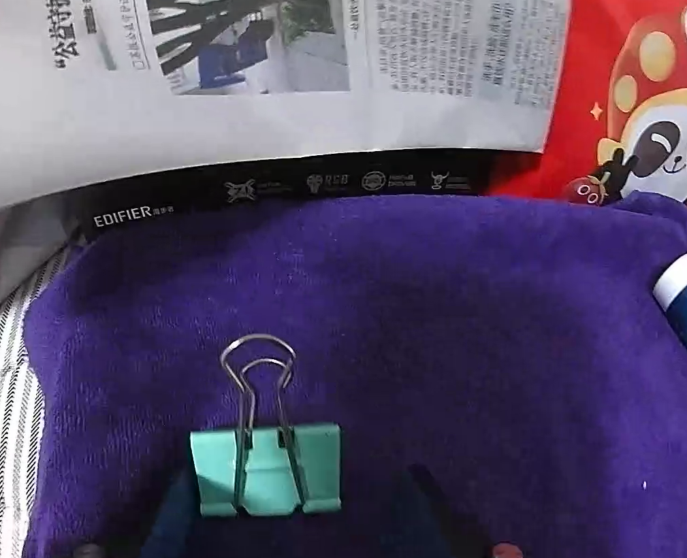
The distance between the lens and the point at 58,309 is 0.11 meters.
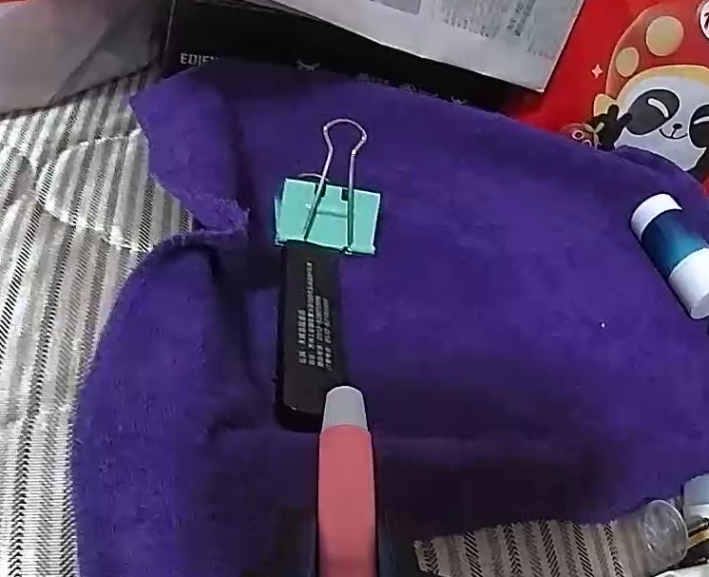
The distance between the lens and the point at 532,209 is 0.32 meters.
